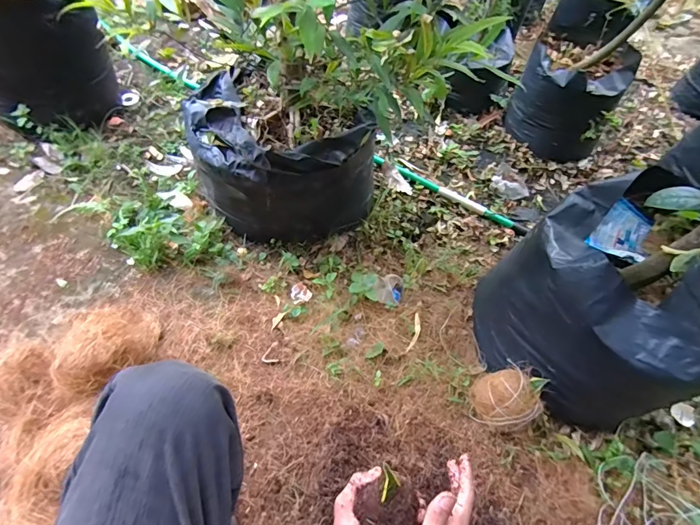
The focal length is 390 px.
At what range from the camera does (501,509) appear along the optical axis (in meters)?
0.61

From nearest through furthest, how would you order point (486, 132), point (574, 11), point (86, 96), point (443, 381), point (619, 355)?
point (619, 355), point (443, 381), point (86, 96), point (486, 132), point (574, 11)

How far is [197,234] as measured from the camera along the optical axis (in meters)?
0.79

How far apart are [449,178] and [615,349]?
65.5 cm

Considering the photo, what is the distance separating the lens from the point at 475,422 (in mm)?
681

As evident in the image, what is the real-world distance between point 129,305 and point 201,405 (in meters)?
0.51

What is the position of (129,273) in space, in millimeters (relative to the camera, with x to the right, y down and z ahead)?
(-438, 21, 770)

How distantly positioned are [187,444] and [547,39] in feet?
4.49

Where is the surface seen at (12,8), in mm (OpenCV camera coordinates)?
(-683, -515, 778)

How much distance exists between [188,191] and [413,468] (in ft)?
2.44

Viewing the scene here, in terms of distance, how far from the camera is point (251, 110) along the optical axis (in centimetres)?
78.3

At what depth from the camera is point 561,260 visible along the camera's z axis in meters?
0.57

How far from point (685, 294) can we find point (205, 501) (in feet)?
1.95

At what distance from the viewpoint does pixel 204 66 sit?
4.128 feet

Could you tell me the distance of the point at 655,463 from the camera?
0.69 m

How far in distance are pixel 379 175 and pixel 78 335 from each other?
29.73 inches

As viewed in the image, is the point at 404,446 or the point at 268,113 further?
the point at 268,113

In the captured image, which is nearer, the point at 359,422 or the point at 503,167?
the point at 359,422

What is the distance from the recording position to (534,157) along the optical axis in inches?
46.44

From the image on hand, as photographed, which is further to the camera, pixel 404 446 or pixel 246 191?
pixel 246 191

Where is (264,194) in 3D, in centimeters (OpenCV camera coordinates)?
(-15.4, -12.3, 70.5)

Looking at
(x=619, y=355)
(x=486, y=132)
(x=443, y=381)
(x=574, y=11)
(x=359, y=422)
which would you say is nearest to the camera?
(x=619, y=355)

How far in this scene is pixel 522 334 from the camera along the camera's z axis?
65.2cm
